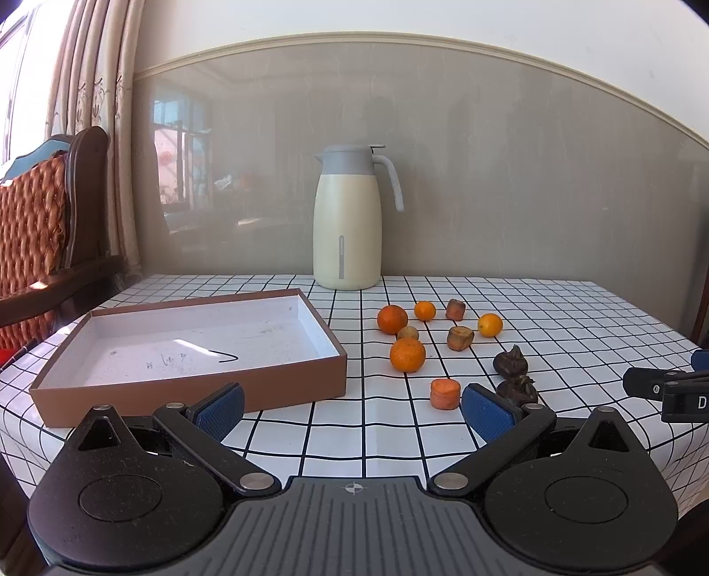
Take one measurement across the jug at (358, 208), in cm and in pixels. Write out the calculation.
Physical size ≈ 26.7 cm
Endpoints: (357, 289), (359, 145)
Size in pixels = sqrt((359 - 357)^2 + (289 - 145)^2) = 144 px
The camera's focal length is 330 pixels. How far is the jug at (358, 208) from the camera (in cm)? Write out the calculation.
Depth = focal length * physical size / size in pixels = 330 * 26.7 / 144 = 61.2 cm
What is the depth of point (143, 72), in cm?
57.3
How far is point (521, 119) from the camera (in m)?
0.62
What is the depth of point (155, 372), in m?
0.33
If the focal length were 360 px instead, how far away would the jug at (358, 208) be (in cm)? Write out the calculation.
Depth = focal length * physical size / size in pixels = 360 * 26.7 / 144 = 66.8 cm
